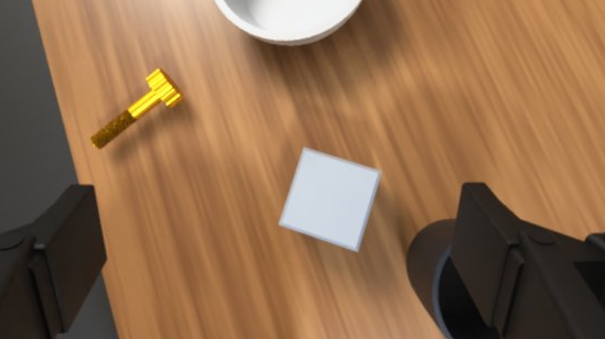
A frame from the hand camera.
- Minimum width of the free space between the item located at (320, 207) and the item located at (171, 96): 6.8 centimeters
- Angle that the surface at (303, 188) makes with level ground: 0°
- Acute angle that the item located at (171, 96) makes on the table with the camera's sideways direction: 38°
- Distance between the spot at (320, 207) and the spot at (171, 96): 9.1 centimeters
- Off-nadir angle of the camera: 8°
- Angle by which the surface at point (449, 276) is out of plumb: 90°
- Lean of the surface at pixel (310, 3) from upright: 90°
